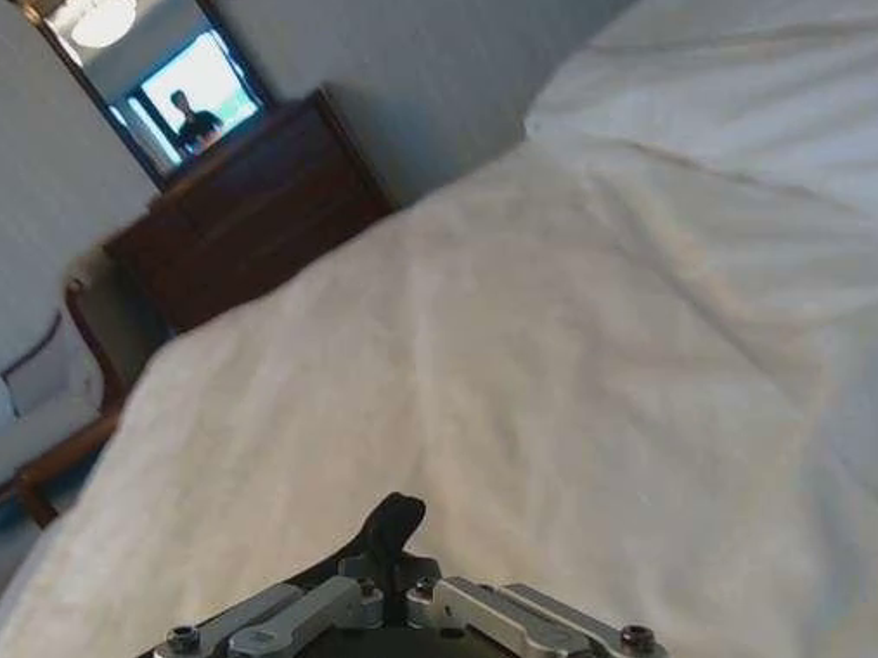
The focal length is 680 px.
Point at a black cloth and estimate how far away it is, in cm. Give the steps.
Position in the image: (205, 123)
Opposite edges: (177, 145), (213, 114)
Span in the image = √((213 - 177)² + (145 - 114)²) = 48 px
True span ≈ 22.0 cm
Depth = focal length · true span / span in the image = 680 · 22.0 / 48 = 311.7 cm
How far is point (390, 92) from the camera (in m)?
3.11
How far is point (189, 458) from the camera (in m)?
0.95
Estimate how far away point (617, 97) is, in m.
0.94
